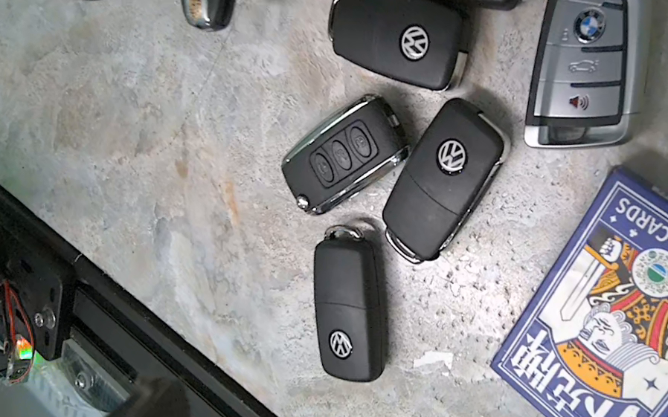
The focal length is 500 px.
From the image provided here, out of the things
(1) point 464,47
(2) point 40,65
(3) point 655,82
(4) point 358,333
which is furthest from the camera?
(2) point 40,65

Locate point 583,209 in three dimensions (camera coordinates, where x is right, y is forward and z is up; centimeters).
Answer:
(9.7, 18.1, -0.1)

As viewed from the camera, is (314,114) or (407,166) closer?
(407,166)

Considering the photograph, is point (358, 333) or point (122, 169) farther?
point (122, 169)

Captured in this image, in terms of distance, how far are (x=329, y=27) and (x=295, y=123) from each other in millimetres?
51

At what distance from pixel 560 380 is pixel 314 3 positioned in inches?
7.64

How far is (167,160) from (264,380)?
0.133 meters

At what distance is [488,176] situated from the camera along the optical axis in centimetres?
19.3

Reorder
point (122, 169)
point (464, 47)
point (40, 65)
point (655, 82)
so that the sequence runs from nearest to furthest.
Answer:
1. point (655, 82)
2. point (464, 47)
3. point (122, 169)
4. point (40, 65)

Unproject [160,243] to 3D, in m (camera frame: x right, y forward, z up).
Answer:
(-0.100, 0.328, -0.019)

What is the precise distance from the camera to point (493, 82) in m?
0.199

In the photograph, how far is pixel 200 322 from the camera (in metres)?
0.314

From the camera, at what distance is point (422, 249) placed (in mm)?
209

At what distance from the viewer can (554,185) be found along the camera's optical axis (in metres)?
0.187

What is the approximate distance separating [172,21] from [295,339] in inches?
7.21

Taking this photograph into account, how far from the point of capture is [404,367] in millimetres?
234

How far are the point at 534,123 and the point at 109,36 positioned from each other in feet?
0.908

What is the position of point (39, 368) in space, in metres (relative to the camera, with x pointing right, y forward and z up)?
(-0.213, 0.429, -0.110)

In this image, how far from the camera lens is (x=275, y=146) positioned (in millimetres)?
271

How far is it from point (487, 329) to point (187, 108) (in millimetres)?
205

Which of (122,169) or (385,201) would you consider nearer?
(385,201)

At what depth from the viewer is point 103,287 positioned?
1.211 ft

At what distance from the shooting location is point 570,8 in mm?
167
